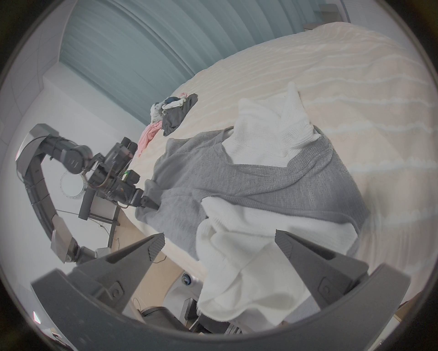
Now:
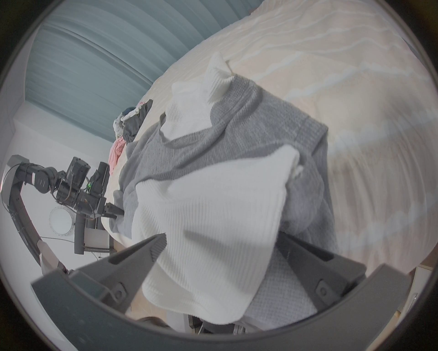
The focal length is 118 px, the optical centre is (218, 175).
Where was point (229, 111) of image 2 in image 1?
[307, 165]
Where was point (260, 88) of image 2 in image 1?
[333, 149]
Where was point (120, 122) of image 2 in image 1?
[161, 109]
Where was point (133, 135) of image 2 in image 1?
[173, 127]
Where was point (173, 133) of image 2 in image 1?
[237, 154]
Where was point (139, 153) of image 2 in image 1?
[186, 154]
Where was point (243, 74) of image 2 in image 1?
[318, 122]
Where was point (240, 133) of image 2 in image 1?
[311, 188]
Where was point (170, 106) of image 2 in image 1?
[239, 125]
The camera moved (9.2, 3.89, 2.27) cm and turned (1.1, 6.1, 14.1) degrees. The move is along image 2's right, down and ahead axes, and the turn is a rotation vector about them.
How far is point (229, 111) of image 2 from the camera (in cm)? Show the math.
In image 1: (307, 165)
Lens distortion: too large to triangulate
Depth by eye ≈ 13.8 cm
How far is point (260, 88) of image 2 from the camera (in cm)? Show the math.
In image 1: (333, 149)
Lens distortion: too large to triangulate
Depth by eye ≈ 13.2 cm
